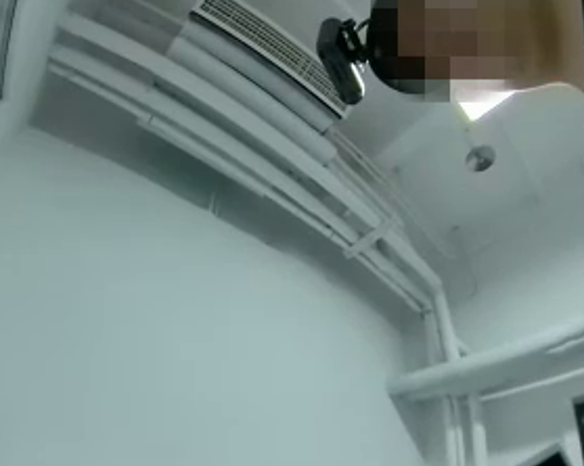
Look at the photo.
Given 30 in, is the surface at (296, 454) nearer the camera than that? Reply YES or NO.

NO

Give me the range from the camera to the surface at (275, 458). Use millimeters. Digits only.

1159

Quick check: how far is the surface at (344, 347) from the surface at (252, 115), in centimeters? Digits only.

142.9

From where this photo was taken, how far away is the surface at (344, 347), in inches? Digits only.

75.9

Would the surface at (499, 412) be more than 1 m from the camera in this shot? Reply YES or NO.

YES

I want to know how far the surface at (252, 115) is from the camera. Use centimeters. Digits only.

155.3

